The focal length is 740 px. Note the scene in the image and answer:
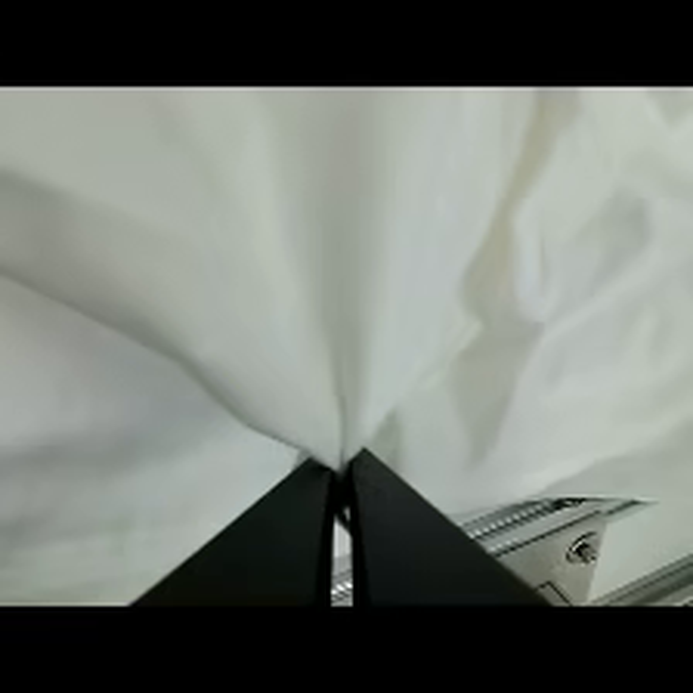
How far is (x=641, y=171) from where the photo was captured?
0.285 meters

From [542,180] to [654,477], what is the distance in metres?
0.211

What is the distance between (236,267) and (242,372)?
0.039m

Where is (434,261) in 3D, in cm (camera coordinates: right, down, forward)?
(4.0, -3.5, 26.6)

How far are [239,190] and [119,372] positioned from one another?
6.8 cm

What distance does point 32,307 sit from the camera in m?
0.212

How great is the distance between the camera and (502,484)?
0.348 meters

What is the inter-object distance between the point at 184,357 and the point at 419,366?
0.094m

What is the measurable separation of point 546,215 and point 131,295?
153 millimetres

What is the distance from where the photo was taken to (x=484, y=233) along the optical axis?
0.883 feet

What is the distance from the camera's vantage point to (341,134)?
22.6cm

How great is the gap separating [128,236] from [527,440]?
0.686ft

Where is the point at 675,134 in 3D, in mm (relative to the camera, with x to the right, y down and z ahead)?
(134, -85, 283)

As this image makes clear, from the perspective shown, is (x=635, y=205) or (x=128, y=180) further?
(x=635, y=205)

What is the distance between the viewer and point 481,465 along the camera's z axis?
0.334 meters

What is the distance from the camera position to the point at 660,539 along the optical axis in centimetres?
44.6

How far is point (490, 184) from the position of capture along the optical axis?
0.259 metres

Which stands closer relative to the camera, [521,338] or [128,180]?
[128,180]

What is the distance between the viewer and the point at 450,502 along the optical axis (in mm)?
338

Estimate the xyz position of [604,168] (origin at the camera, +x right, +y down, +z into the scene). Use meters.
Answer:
(0.105, -0.071, 0.276)
